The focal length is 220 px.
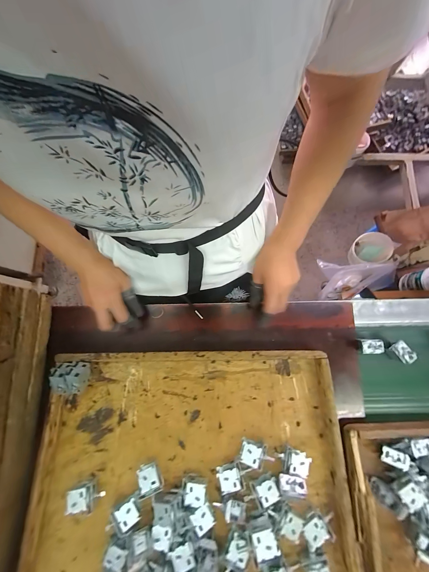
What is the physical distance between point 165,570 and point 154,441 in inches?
6.11

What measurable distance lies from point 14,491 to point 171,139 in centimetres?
56.8

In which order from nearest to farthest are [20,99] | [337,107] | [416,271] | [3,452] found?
1. [20,99]
2. [337,107]
3. [3,452]
4. [416,271]

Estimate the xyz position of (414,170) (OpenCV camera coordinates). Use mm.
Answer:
(1036, -599, 1148)

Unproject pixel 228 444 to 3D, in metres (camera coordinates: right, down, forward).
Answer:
(0.024, 0.273, 0.381)

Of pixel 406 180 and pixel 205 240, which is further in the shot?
pixel 406 180

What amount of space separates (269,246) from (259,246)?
0.017 m

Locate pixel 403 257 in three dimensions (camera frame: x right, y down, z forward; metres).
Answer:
(0.583, -0.087, 0.684)

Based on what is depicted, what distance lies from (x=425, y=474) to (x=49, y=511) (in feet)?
1.989

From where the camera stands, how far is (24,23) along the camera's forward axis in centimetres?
11.0

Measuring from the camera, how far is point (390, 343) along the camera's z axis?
0.443 m

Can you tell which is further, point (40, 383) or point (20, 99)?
point (40, 383)

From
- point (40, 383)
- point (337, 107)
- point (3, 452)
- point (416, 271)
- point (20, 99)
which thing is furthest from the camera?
point (416, 271)

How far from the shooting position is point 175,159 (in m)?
0.166

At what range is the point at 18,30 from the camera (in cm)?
11.1

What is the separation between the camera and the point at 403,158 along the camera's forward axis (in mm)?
1164

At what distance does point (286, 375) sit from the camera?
1.367 ft

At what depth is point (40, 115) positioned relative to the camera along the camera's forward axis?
5.36 inches

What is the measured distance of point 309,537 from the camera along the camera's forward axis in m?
0.325

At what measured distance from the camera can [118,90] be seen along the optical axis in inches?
5.27

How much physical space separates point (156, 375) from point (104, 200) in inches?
13.09

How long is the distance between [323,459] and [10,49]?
22.35 inches
